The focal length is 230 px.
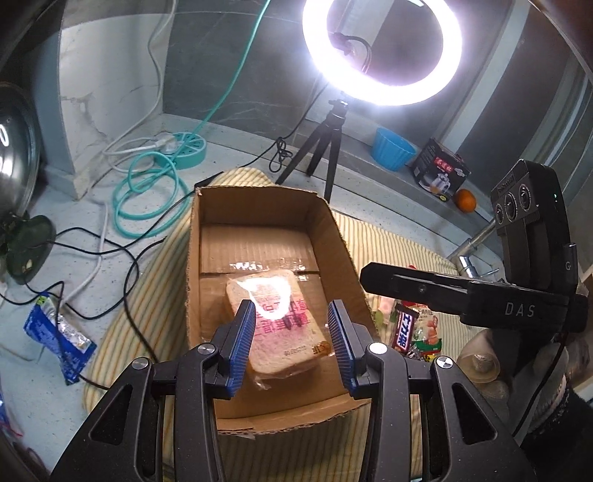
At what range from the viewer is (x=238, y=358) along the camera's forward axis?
8.0 centimetres

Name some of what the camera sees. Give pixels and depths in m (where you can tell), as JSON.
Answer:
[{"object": "open cardboard box", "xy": [259, 197], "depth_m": 0.291}, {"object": "blue bowl", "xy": [393, 148], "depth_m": 0.440}, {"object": "orange", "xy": [466, 200], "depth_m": 0.505}, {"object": "tripod", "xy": [325, 141], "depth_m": 0.395}, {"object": "striped cloth", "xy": [388, 241], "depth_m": 0.409}, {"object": "ring light", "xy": [381, 52]}]

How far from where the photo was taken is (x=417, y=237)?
20.16 inches

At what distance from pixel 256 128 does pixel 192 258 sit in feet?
1.233

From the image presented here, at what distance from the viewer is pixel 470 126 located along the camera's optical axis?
1.393 feet

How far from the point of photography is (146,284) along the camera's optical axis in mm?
224

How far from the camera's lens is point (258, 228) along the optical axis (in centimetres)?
31.6

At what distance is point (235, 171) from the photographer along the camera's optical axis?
1.266 ft

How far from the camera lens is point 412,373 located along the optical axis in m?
0.064

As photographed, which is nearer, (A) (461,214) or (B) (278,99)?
(B) (278,99)

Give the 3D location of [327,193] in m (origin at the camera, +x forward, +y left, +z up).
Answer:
(0.440, -0.067, 0.107)

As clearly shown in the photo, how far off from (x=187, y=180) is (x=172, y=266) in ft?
0.690

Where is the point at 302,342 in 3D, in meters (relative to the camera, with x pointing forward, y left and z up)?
(0.201, -0.008, -0.088)

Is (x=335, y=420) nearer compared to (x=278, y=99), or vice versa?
(x=335, y=420)

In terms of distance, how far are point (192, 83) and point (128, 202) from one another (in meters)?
0.311

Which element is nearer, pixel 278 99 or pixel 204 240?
pixel 204 240

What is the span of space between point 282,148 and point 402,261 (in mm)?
299

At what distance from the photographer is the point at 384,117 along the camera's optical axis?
500 millimetres
